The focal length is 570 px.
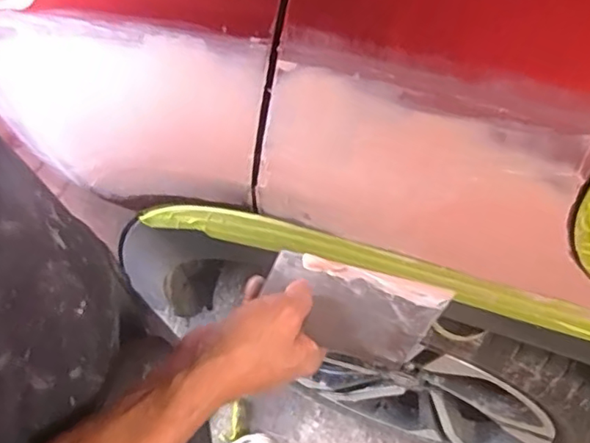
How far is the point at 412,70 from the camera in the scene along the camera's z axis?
0.357 meters

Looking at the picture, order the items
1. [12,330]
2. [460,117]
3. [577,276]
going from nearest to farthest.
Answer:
[12,330]
[460,117]
[577,276]

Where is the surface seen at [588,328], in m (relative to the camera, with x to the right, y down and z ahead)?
(0.246, 0.088, 0.449)

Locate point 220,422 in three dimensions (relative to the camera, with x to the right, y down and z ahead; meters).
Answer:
(-0.166, 0.455, 1.262)

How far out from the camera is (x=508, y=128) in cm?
35.0

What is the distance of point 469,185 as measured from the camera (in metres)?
0.384

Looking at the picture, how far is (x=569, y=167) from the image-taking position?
13.72 inches

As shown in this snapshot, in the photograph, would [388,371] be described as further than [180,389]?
Yes

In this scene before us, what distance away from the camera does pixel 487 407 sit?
2.703 ft

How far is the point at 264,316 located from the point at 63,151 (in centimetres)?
30.4

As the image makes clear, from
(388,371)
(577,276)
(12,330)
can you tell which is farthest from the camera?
(388,371)

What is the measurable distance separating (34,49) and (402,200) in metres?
0.306

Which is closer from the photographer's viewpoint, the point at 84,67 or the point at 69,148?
the point at 84,67

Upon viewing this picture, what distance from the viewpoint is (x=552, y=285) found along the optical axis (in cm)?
42.1

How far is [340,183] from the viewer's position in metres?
0.428

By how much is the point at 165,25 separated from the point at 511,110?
235 millimetres

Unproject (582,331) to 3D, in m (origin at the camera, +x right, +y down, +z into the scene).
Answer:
(0.244, 0.093, 0.455)

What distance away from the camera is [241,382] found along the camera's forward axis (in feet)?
1.149

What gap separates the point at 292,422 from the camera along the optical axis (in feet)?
4.114

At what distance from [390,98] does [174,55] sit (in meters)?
0.157

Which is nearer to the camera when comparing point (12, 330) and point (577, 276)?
point (12, 330)

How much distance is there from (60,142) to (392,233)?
1.024ft

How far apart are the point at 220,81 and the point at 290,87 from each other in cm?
5.4
